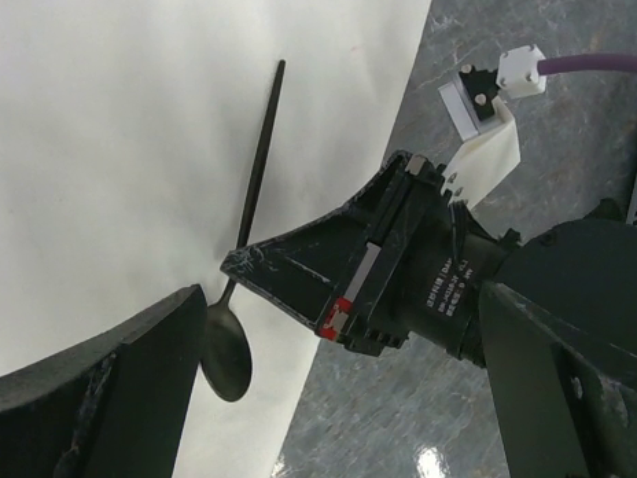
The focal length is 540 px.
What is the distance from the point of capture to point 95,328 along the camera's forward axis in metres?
0.295

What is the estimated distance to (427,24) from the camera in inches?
15.99

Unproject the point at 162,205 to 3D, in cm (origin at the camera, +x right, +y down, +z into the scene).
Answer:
(-8.8, -1.9, 31.1)

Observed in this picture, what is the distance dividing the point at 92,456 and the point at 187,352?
0.162 ft

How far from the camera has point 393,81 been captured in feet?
1.278

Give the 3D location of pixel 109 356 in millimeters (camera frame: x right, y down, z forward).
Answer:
(-36, 20, 96)

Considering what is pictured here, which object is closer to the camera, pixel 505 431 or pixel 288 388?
pixel 505 431

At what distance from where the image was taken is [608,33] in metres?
0.526

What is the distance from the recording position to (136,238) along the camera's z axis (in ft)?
0.998

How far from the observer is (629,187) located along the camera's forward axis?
55.1 cm

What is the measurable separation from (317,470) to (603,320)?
268 millimetres

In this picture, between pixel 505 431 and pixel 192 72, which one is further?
pixel 192 72

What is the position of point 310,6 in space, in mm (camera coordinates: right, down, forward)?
(-5, -154, 354)

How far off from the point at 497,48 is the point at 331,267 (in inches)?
11.22

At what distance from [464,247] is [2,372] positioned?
0.235 meters

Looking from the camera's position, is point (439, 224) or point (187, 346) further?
point (439, 224)

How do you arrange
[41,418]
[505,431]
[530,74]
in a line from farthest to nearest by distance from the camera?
1. [530,74]
2. [505,431]
3. [41,418]

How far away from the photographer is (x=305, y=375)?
35.6 centimetres

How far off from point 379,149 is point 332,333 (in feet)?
0.588

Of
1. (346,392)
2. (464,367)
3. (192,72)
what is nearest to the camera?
(192,72)

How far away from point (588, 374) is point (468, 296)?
15.5cm

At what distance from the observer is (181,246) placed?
1.039 ft

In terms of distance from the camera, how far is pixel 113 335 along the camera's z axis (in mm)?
108
